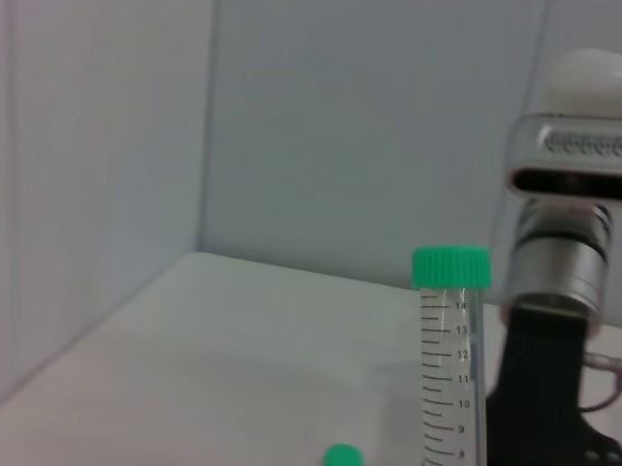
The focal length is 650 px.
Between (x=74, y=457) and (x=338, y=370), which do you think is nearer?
(x=74, y=457)

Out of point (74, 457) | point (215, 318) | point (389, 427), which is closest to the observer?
point (74, 457)

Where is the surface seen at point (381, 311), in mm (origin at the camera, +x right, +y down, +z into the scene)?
(83, 93, 770)

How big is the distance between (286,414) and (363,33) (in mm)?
441

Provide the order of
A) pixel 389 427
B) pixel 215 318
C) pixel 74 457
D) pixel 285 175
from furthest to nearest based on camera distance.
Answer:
pixel 285 175, pixel 215 318, pixel 389 427, pixel 74 457

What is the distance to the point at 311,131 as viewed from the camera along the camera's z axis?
80.5cm

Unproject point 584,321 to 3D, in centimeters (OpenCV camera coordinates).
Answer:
(16.4, 5.3, 40.1)

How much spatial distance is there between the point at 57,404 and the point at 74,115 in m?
0.241

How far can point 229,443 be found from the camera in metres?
0.517

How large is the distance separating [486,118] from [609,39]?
147mm

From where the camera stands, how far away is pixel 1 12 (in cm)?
44.3

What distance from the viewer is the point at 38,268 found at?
0.541 m

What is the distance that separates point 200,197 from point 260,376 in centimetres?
31.7

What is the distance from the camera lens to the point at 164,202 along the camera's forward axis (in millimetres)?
750

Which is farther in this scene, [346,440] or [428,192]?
[428,192]

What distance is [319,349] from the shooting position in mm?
672

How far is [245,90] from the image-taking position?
0.806m

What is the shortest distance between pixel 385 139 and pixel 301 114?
0.349 feet

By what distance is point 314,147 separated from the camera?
81.1 cm

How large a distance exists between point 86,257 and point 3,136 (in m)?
0.170

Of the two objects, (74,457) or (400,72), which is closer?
(74,457)

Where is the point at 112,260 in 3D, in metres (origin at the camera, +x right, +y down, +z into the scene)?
(-0.201, 0.028, 0.659)

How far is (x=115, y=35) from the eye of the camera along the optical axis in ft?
1.918
